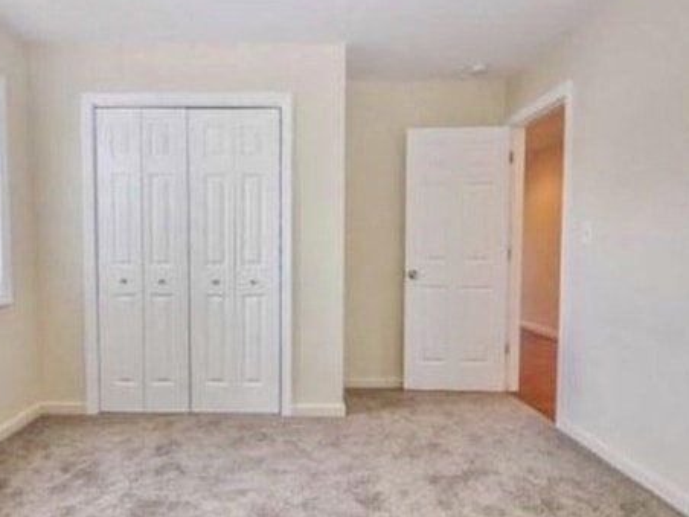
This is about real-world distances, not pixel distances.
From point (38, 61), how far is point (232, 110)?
132cm

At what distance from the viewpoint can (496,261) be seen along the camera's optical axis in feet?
14.5

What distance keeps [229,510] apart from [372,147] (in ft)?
9.99

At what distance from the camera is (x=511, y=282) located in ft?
14.6

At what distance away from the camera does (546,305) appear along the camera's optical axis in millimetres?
7106

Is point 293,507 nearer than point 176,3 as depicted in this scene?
Yes

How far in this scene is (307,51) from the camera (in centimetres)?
363

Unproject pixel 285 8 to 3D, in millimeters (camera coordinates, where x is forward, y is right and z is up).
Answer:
(3080, -331, 1387)

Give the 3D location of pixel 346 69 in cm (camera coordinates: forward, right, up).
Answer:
(411, 1, 139)

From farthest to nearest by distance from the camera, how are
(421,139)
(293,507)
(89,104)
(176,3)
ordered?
1. (421,139)
2. (89,104)
3. (176,3)
4. (293,507)

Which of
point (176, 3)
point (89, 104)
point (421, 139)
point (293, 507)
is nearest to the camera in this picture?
point (293, 507)

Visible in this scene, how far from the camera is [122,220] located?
11.7 feet

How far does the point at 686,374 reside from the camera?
2519mm

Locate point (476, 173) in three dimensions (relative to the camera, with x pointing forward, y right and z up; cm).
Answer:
(438, 100, 65)

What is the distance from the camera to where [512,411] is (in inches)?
155

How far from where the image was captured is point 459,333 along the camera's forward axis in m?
4.43

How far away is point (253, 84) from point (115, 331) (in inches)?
74.4

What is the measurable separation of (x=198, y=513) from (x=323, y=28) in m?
2.74

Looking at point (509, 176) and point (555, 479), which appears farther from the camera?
point (509, 176)

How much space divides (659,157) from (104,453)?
10.4 ft

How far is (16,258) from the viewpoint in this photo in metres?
3.30

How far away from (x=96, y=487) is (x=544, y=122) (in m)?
5.10

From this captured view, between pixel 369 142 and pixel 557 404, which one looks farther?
pixel 369 142
